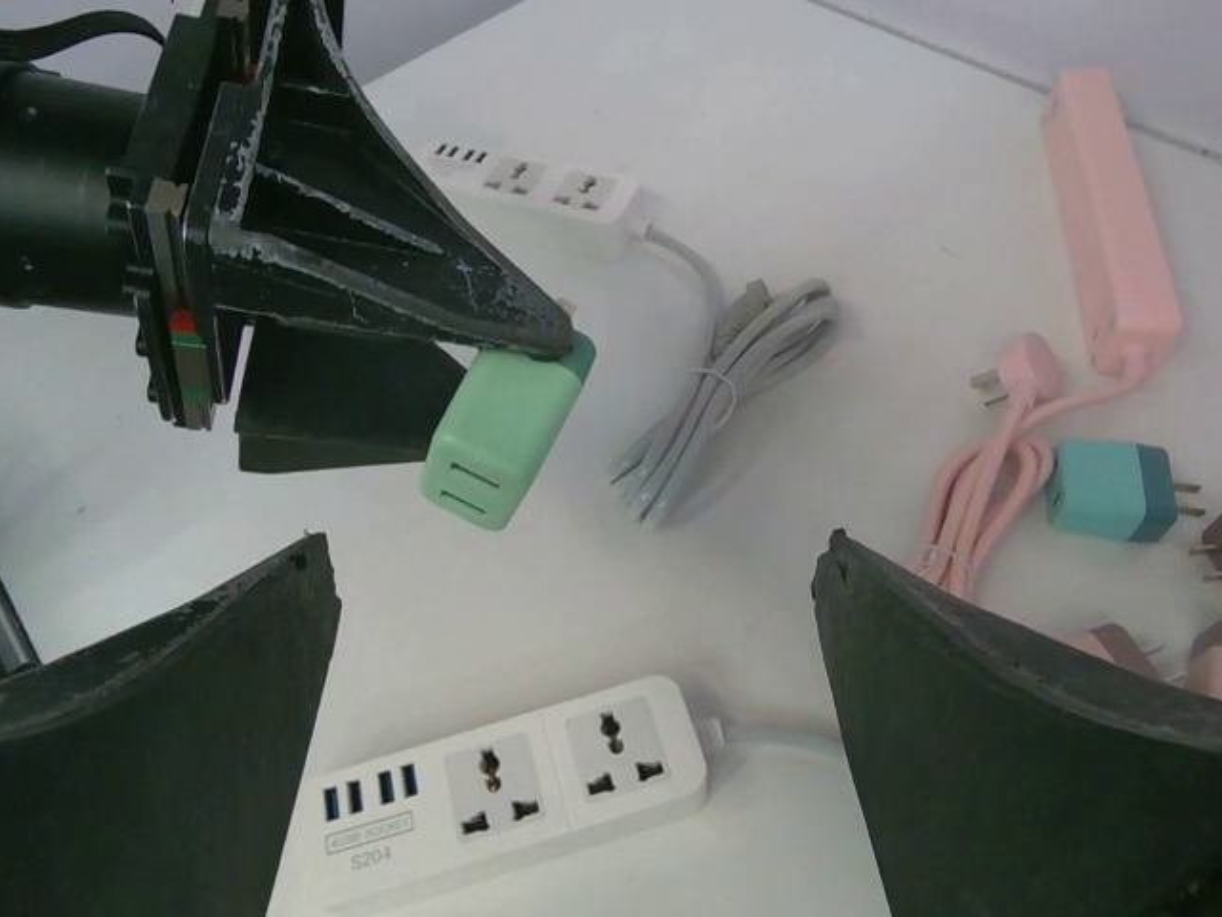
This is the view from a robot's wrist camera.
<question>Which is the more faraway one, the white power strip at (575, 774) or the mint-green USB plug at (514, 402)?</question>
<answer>white power strip</answer>
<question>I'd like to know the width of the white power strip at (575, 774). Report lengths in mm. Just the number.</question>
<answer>52</answer>
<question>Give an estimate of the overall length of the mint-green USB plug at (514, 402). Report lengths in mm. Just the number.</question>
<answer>43</answer>
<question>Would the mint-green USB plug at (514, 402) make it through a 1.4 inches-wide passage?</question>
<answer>Yes</answer>
